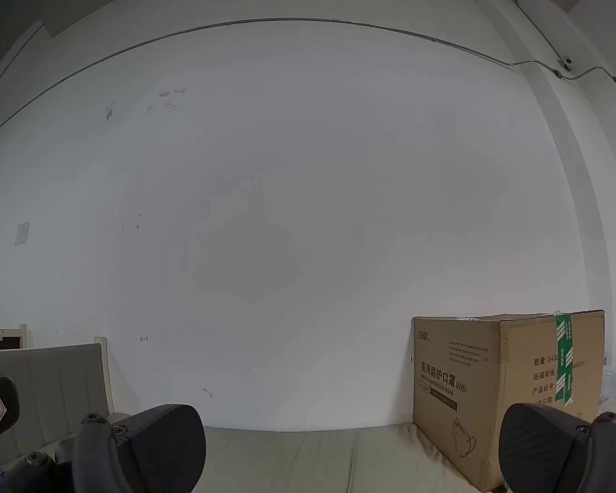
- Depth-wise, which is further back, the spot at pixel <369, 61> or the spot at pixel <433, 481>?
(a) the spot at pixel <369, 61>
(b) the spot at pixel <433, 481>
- a
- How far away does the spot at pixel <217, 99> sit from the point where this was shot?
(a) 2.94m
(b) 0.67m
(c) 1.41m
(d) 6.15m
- c
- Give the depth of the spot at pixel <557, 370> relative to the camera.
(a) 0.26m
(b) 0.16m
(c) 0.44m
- c
